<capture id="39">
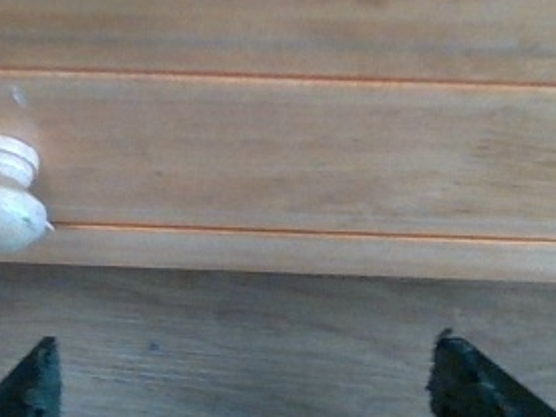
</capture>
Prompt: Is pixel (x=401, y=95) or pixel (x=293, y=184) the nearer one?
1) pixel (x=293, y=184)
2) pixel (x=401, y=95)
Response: 2)

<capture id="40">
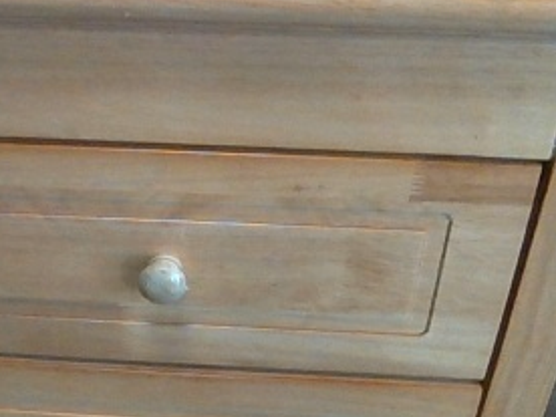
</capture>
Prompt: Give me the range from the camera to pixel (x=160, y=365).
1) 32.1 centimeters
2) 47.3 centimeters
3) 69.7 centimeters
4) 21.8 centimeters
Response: 2)

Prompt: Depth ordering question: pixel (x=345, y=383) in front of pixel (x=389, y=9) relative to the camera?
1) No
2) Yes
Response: 1)

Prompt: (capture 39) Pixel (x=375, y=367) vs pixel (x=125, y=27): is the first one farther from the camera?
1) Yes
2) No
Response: 1)

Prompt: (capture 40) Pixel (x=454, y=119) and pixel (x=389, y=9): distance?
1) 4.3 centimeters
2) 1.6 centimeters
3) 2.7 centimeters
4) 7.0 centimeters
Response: 4)

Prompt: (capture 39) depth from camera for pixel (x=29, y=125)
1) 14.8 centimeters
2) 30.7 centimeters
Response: 1)

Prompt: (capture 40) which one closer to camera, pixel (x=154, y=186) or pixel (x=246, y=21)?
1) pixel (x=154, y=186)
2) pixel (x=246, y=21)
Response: 2)

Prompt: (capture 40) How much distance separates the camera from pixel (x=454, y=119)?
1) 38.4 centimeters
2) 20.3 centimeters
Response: 1)

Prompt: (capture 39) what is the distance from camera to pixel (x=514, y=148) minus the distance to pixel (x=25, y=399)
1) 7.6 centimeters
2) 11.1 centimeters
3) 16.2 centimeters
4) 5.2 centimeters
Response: 1)

